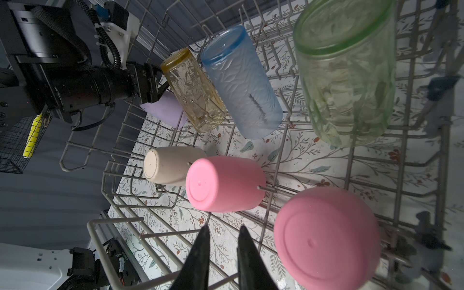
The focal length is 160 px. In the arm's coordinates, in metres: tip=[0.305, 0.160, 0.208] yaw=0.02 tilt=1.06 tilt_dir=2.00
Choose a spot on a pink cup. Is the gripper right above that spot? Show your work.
Pink cup: at (223, 180)
Spot straight below the gripper: (304, 232)
Gap right in the image ~ -0.054 m
Gap up in the image ~ 0.052 m
Image right, in the arm's axes = (cos(yaw), sin(yaw)) = (cos(0.02), sin(0.02)) = (1.000, 0.020)
Image up, in the arm's axes = (-sin(yaw), cos(yaw)) = (-0.020, 1.000)
Move = gap right * image right + gap up * image up = -0.054 * (1.000, 0.020) + 0.052 * (-0.020, 1.000) = (-0.055, 0.051) m
Target = tip + move = (0.305, 0.160) + (-0.055, 0.051) = (0.250, 0.211) m
Distance to move = sqrt((-0.055)**2 + 0.051**2) = 0.075 m
Lined up (within 0.02 m)? 0.075 >= 0.02, so no
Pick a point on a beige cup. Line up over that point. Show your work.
Beige cup: at (168, 161)
Spot straight below the gripper: (304, 232)
Gap right in the image ~ -0.173 m
Gap up in the image ~ 0.101 m
Image right, in the arm's axes = (cos(yaw), sin(yaw)) = (cos(0.02), sin(0.02)) = (1.000, 0.020)
Image up, in the arm's axes = (-sin(yaw), cos(yaw)) = (-0.020, 1.000)
Move = gap right * image right + gap up * image up = -0.173 * (1.000, 0.020) + 0.101 * (-0.020, 1.000) = (-0.175, 0.098) m
Target = tip + move = (0.305, 0.160) + (-0.175, 0.098) = (0.130, 0.258) m
Distance to move = sqrt((-0.175)**2 + 0.098**2) = 0.201 m
Lined up before the move (within 0.02 m)? 0.201 >= 0.02, so no
